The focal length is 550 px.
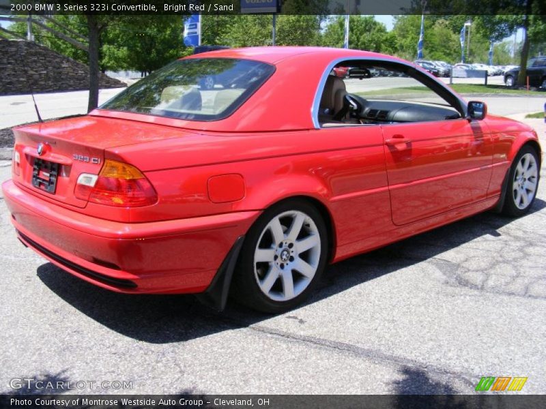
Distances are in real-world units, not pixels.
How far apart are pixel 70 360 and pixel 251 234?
1.16 m

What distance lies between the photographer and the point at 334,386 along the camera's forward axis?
267 centimetres

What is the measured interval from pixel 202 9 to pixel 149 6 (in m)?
2.69

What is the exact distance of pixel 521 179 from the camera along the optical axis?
5.45m

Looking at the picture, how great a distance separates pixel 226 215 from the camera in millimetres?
2992

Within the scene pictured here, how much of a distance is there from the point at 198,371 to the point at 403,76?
123 inches

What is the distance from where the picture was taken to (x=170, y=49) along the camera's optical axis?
38781mm

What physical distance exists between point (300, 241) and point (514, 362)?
138 centimetres

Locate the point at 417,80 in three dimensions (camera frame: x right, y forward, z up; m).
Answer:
(1.22, 4.64, 1.05)

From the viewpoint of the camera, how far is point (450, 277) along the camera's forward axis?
4109 millimetres

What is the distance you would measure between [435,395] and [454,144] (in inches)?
93.4

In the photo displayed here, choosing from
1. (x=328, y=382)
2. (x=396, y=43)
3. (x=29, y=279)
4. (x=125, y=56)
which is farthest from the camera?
(x=396, y=43)

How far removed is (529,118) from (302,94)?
13.5 m

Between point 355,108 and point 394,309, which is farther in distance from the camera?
point 355,108

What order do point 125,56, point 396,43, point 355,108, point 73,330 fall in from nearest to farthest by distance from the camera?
point 73,330 < point 355,108 < point 125,56 < point 396,43

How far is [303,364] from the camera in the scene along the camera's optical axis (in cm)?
286

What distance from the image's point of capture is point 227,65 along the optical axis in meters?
3.83

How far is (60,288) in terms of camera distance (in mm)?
3770

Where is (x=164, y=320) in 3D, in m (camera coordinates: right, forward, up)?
(-0.66, 3.34, -0.70)

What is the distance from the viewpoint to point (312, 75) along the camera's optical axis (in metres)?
3.67

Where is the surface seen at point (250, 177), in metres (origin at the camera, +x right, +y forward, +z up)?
(-0.13, 3.10, 0.15)

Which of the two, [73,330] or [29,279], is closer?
[73,330]

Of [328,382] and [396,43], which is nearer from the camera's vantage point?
[328,382]
